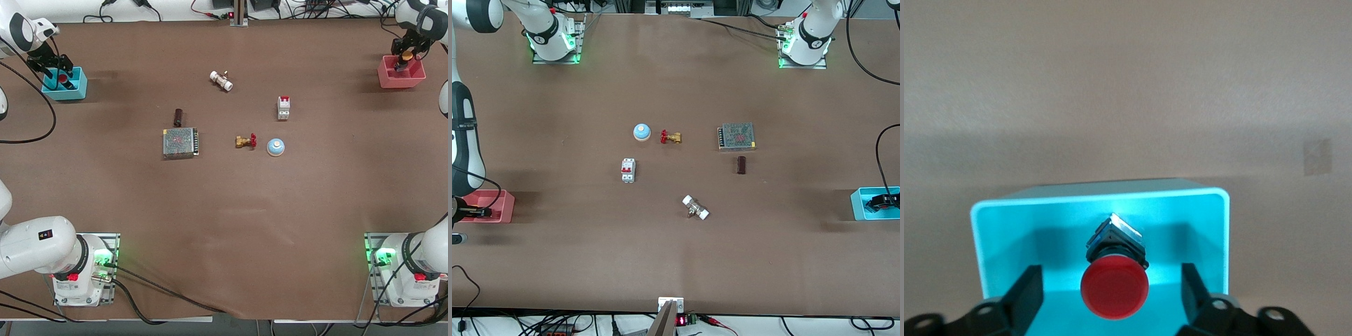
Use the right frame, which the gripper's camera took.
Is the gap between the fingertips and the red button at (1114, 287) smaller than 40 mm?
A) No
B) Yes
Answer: B
